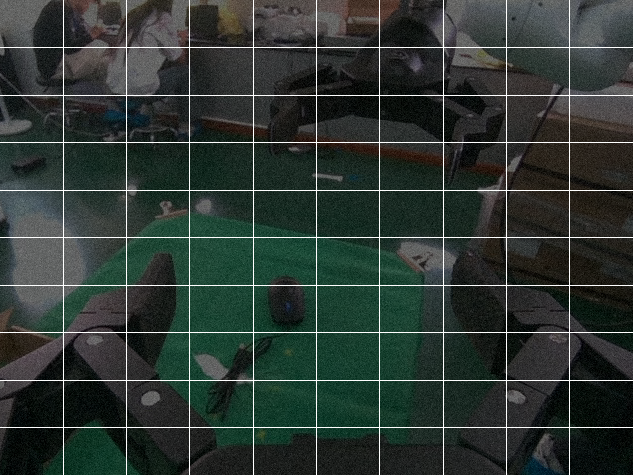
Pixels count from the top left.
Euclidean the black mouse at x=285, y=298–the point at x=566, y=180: 4.1 feet
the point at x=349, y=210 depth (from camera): 7.9 feet
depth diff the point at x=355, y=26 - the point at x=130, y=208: 1.6 feet
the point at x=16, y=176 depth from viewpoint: 8.2 feet
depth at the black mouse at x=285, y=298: 2.3 feet
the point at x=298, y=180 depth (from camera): 8.8 feet
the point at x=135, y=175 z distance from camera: 8.5 feet
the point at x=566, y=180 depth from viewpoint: 5.0 feet
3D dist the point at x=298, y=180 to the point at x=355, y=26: 3.5 feet
